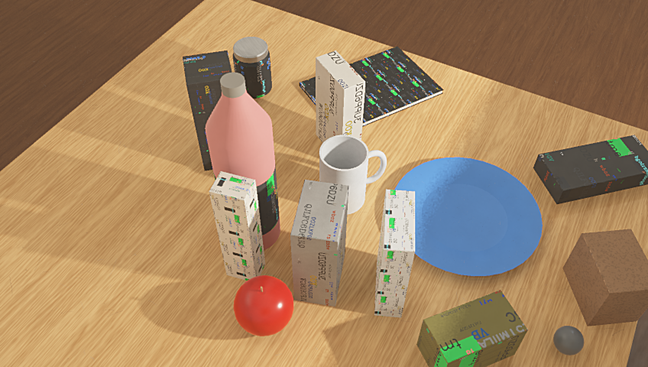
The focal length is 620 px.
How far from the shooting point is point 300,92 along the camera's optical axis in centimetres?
121.4

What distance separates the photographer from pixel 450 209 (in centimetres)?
102.2

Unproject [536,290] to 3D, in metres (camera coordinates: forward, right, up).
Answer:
(0.928, 0.318, -0.161)

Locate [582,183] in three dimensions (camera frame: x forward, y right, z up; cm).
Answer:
(101.8, 42.5, 0.1)

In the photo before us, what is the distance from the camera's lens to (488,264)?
37.10 inches

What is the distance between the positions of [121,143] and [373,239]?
19.38 inches

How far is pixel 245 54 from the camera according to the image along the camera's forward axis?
1.128 meters

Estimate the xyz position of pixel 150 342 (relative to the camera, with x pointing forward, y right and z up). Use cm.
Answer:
(87.0, -24.3, -22.4)

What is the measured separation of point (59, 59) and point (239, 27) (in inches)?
49.44

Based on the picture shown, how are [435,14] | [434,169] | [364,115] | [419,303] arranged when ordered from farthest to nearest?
[435,14] > [364,115] > [434,169] > [419,303]

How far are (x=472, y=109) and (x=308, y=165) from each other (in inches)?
13.55

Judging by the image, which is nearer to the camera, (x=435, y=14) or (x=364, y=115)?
(x=364, y=115)

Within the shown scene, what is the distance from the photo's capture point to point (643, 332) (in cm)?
142.9

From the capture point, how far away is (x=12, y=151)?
200.5 centimetres

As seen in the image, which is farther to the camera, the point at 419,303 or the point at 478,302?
the point at 419,303

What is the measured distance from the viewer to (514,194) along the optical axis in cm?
103.4

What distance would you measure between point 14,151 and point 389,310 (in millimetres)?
1590

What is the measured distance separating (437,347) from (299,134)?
0.497m

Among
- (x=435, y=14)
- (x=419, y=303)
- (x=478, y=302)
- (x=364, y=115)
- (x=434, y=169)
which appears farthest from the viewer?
(x=435, y=14)

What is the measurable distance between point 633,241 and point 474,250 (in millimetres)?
223

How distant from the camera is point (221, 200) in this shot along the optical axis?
31.40 inches

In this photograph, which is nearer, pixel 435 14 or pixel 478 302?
pixel 478 302

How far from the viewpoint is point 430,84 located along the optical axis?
3.996ft
